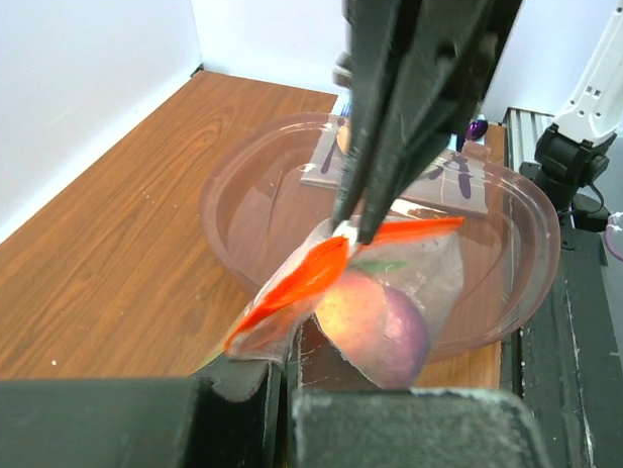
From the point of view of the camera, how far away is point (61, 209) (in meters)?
0.620

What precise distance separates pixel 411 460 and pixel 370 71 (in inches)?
6.04

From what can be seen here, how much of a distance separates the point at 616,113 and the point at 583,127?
3.6 centimetres

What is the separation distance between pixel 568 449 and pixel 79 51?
86.0 cm

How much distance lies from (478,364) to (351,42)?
0.417 meters

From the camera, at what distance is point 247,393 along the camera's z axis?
60 millimetres

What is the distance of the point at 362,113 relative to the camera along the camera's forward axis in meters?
0.164

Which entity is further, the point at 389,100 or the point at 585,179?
the point at 585,179

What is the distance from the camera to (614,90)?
1.512 ft

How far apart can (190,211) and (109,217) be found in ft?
0.405

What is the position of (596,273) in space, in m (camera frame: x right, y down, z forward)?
(0.399, 0.055, 0.541)

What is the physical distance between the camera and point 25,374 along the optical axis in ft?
1.451

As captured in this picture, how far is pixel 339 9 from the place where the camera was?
2.646 feet

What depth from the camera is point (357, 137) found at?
167mm

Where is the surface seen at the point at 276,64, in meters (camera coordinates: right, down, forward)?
(-0.084, -0.404, 0.940)

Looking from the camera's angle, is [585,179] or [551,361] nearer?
[551,361]

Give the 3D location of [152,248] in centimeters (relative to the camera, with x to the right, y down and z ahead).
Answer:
(-23.0, 2.1, 57.1)

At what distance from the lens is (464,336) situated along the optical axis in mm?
475

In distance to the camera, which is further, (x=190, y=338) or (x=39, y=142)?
(x=39, y=142)

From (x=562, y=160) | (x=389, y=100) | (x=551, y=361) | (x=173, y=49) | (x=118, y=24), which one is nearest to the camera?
(x=389, y=100)

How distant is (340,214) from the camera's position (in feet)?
0.570

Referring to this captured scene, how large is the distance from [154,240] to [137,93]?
379 millimetres

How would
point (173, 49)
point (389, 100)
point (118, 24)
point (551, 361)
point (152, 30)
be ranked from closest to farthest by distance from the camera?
point (389, 100)
point (551, 361)
point (118, 24)
point (152, 30)
point (173, 49)
